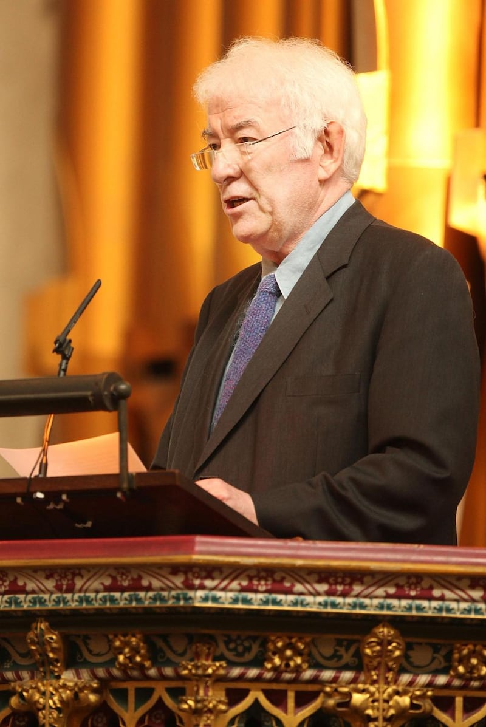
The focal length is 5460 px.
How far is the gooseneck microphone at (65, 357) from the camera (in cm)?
622.9
